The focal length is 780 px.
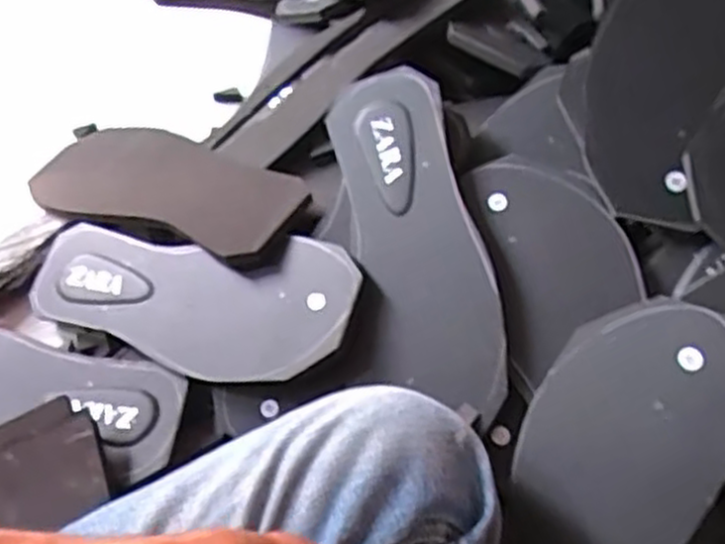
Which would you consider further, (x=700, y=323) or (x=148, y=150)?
(x=148, y=150)

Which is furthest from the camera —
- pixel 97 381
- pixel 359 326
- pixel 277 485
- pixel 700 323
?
pixel 97 381

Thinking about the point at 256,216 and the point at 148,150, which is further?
the point at 148,150

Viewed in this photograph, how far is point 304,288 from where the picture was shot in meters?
0.495

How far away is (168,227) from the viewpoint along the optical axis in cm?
55.5

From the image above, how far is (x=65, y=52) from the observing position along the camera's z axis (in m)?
1.053

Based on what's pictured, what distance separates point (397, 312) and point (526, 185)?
0.112 metres

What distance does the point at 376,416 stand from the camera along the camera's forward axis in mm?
369

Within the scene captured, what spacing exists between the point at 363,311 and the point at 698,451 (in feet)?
0.645

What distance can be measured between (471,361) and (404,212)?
0.346 ft

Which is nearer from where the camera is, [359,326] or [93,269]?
[359,326]

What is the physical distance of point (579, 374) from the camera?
417 mm

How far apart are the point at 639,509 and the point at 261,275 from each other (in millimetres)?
264

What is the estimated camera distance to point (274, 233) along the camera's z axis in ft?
1.686

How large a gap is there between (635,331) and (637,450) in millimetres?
60

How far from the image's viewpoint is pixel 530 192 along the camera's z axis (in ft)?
1.589

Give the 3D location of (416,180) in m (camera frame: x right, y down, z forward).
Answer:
(0.034, -0.058, 0.495)

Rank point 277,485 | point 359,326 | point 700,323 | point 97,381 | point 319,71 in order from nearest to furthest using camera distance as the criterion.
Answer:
1. point 277,485
2. point 700,323
3. point 359,326
4. point 97,381
5. point 319,71

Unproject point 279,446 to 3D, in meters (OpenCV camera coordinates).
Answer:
(-0.039, 0.082, 0.367)

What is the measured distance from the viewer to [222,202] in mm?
545

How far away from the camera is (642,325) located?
0.405 meters

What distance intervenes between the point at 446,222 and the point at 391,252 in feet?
0.128

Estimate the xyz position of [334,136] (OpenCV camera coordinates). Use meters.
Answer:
(-0.019, -0.093, 0.536)
